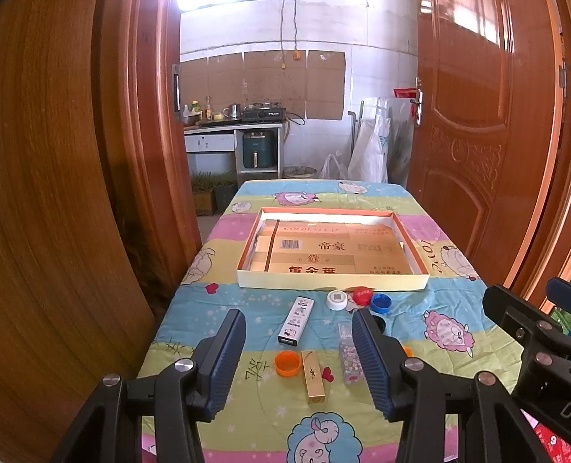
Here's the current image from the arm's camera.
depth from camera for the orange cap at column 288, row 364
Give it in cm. ~26.4 centimeters
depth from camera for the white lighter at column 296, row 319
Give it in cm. ~31.9 centimeters
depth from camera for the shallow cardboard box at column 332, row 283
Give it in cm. ~36.9 centimeters
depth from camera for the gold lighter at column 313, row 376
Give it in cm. ~23.7 centimeters
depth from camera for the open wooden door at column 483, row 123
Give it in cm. ~59.5 centimeters
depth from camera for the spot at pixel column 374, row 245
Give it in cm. ~47.1 centimeters
